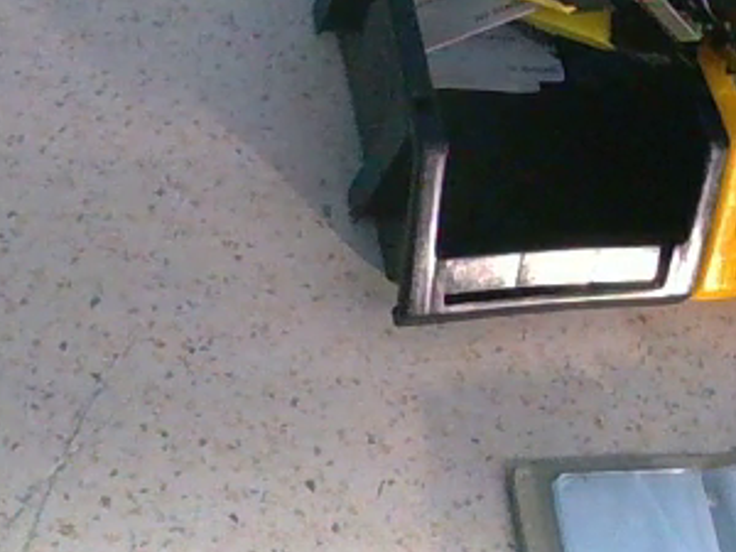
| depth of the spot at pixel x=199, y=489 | 12.5 inches |
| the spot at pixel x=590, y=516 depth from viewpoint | 13.7 inches |
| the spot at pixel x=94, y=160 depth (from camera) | 13.9 inches |
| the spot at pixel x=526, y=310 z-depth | 13.5 inches |
